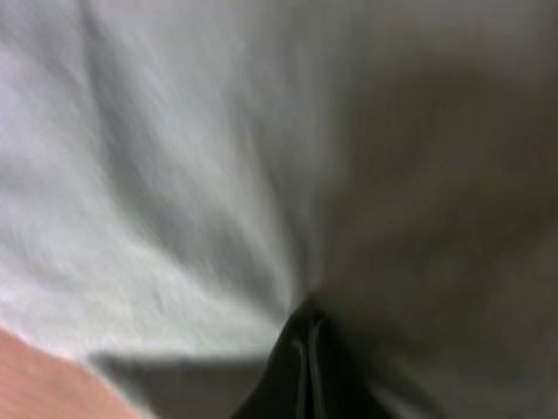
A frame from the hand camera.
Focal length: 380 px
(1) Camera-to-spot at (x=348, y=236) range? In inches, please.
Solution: It's 3.5 inches away.
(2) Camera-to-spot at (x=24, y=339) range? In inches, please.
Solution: It's 5.5 inches away.
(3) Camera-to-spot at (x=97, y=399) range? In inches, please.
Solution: It's 5.5 inches away.
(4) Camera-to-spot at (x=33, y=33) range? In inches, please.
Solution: It's 3.7 inches away.
